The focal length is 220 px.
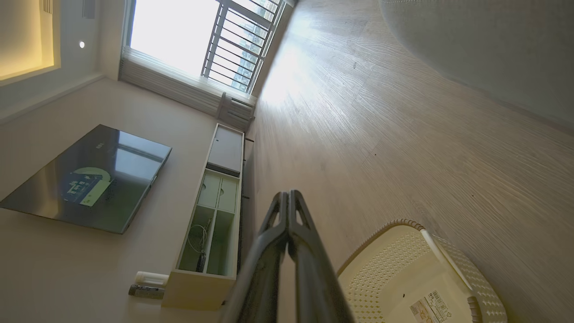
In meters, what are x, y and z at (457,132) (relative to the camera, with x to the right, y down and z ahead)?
(0.403, -0.067, 0.514)

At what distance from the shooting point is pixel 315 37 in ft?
5.80

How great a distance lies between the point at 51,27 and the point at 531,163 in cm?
349.4

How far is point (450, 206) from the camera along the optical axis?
0.48 meters

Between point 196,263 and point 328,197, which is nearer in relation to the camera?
point 328,197

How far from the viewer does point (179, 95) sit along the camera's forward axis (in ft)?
11.21

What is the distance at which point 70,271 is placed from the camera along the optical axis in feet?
4.02

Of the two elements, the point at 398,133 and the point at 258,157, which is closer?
the point at 398,133

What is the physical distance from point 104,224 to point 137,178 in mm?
497

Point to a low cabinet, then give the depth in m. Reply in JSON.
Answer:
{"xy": [215, 216], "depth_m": 1.615}

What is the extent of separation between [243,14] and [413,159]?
350.8 cm

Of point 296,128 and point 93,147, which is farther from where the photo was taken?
point 93,147

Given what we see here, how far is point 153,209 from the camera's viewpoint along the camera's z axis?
1796 mm

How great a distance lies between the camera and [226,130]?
2.63 metres

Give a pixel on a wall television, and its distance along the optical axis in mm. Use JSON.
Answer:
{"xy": [84, 179], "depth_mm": 1628}

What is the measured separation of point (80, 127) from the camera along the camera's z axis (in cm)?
219.4

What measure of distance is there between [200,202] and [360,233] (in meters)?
1.30

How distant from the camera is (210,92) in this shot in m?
3.41

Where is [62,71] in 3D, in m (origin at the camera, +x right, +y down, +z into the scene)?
(-2.591, -1.042, 2.451)
